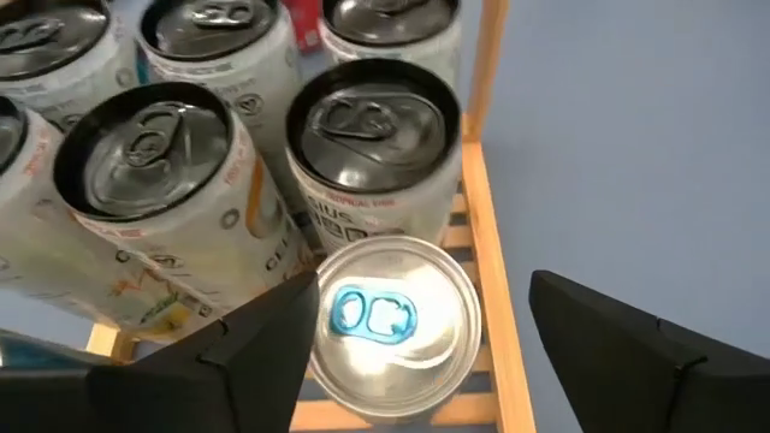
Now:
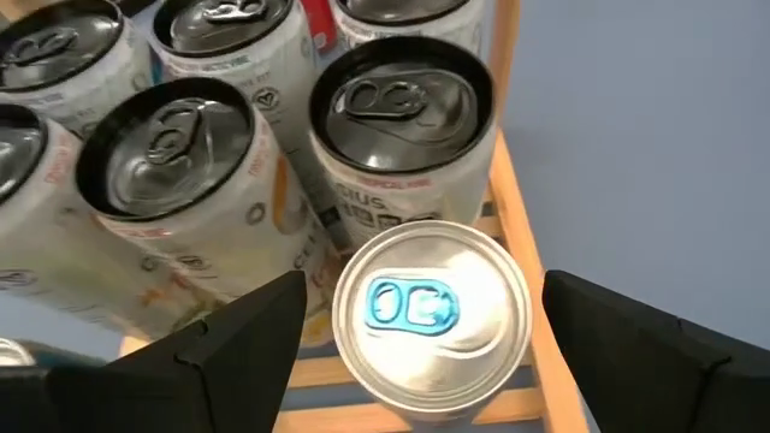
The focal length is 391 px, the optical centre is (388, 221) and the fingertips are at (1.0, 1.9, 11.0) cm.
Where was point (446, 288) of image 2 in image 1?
[406, 300]
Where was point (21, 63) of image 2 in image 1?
[3, 50]
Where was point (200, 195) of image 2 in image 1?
[175, 201]
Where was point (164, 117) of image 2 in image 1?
[145, 119]
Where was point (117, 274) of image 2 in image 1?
[91, 266]
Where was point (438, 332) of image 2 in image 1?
[396, 342]
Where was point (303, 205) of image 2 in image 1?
[278, 207]
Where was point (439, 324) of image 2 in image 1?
[397, 334]
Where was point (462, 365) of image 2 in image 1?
[415, 373]
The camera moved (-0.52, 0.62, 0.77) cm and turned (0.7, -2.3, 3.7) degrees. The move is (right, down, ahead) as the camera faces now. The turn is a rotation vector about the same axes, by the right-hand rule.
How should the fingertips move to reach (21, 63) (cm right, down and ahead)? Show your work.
In image 1: (3, 50)
Lens distortion: small
Without the rotation = (3, 50) rotated by (-0.7, 2.3, -3.7) degrees = (25, 86)
Shift in y = 86 − 63 = 23 px
Pixels from centre = 86 − 221 = -135 px
Depth = (focal length × move down − pixels from centre × move ahead) / shift = (391 × 0.62 − (-135) × 0.77) / 23 = (242.42 − (-103.95)) / 23 = 346.37 / 23 = 15.1 cm
Right of the camera ≈ -14.4 cm
Down from the camera ≈ -6.1 cm
Offset = (right, down, depth) − fingertips = (-14.4, -6.1, 15.1) − (1.0, 1.9, 11.0) = (-15.4, -8.0, 4.1) cm
Would closing now pinch that exact spot? no
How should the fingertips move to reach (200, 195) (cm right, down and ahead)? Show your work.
In image 1: (175, 201)
Lens distortion: small
Without the rotation = (175, 201) rotated by (-0.7, 2.3, -3.7) degrees = (194, 219)
Shift in y = 219 − 195 = 24 px
Pixels from centre = 219 − 221 = -2 px
Depth = (focal length × move down − pixels from centre × move ahead) / shift = (391 × 0.62 − (-2) × 0.77) / 24 = (242.42 − (-1.54)) / 24 = 243.96 / 24 = 10.2 cm
Right of the camera = (x − centre x) × depth / focal length = (200 − 388) × 10.2 / 391 = -4.9 cm
Down from the camera = (y − centre y) × depth / focal length = (195 − 221) × 10.2 / 391 = -0.7 cm
Offset = (right, down, depth) − fingertips = (-4.9, -0.7, 10.2) − (1.0, 1.9, 11.0) = (-5.9, -2.6, -0.8) cm
Would closing now pinch that exact spot? no
